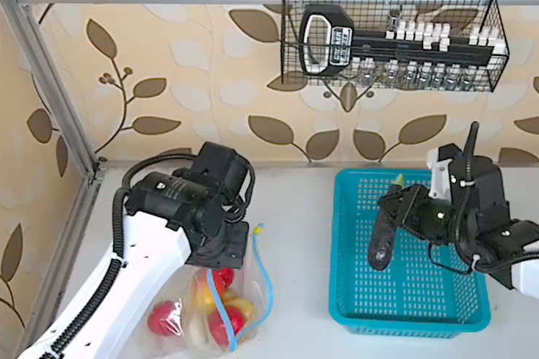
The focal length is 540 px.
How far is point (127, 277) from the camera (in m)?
0.487
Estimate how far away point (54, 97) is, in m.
1.113
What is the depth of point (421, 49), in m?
0.835
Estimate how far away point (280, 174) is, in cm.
121.2
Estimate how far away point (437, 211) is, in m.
0.760
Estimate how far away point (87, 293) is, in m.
0.478
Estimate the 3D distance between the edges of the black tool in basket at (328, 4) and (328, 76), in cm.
11.5
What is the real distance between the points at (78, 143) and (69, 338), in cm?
85.4
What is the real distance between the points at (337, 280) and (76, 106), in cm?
68.7
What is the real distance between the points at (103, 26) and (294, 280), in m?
0.594
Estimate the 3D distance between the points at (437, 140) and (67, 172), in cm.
81.9
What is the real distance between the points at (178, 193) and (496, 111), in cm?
83.0
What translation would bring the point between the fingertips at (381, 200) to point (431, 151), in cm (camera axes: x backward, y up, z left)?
5.2, 7.3, -7.0
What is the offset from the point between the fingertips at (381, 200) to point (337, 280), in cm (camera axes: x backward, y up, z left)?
-3.2, -13.3, 7.0
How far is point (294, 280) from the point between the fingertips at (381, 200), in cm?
25.9
